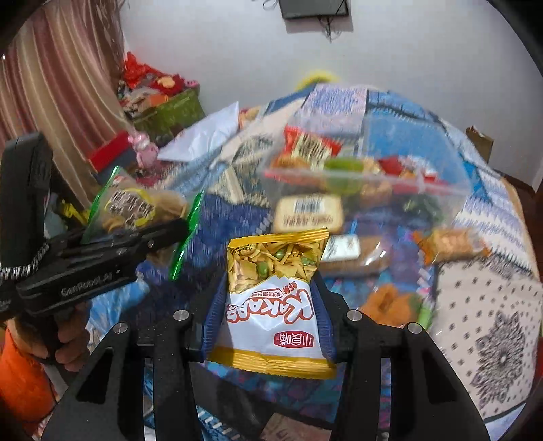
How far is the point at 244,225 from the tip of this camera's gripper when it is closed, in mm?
160

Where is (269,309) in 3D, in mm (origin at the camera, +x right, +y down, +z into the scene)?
(2, 41, 97)

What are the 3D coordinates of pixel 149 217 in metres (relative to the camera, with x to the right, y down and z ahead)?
(-0.087, -0.005, 0.140)

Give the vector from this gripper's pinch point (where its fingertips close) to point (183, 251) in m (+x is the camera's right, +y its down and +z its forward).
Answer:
(-0.065, -0.016, 0.026)

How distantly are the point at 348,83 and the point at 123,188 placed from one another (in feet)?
4.622

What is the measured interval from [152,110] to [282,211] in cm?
148.8

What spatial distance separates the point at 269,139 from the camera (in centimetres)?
42.8

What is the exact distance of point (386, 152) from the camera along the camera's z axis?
1.004ft

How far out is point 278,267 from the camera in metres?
0.112

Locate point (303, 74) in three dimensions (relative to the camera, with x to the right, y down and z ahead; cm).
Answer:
(25.2, -99.0, 110.0)

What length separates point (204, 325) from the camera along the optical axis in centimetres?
7.6

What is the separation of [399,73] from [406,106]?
33.76 inches

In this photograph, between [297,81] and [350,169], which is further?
[297,81]

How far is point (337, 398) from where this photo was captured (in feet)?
0.358

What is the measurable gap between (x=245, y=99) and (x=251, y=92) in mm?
93

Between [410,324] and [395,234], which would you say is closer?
[410,324]

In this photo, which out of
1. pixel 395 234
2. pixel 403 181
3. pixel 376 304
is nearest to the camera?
pixel 376 304

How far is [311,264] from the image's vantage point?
11.0 centimetres

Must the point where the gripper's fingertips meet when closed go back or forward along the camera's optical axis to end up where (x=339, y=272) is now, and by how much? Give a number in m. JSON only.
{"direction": "forward", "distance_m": 0.051}

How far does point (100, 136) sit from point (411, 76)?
2.261 metres

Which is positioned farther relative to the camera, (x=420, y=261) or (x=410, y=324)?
(x=420, y=261)

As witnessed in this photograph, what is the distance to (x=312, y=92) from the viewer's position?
1.677 ft

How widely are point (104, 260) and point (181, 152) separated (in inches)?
35.31

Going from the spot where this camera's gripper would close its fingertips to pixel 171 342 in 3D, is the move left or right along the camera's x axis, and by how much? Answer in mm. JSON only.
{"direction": "left", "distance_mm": 35}

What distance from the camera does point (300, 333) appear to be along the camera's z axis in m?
0.086

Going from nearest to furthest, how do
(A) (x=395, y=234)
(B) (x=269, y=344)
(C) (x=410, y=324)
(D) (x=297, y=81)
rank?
(C) (x=410, y=324), (B) (x=269, y=344), (A) (x=395, y=234), (D) (x=297, y=81)

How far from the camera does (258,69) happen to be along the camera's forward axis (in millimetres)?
1167
